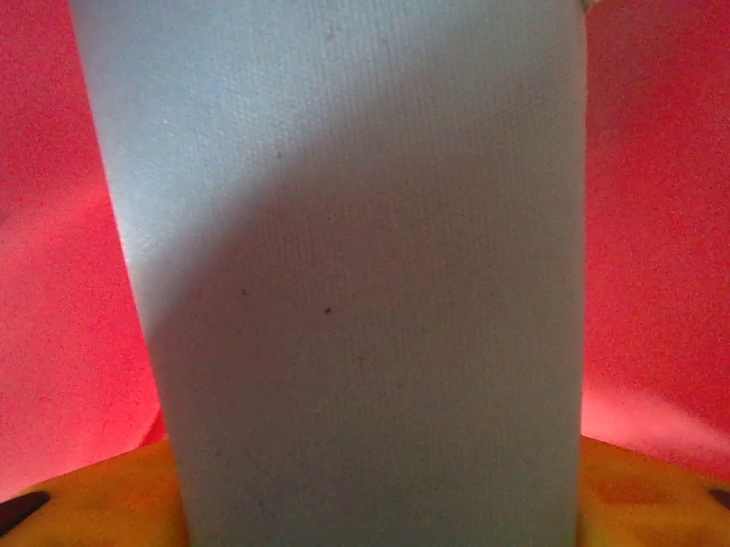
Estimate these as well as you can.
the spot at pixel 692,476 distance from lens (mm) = 65
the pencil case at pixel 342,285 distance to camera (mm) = 53
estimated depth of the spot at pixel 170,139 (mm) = 52
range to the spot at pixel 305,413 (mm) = 55
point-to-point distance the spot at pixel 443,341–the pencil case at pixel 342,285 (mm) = 14
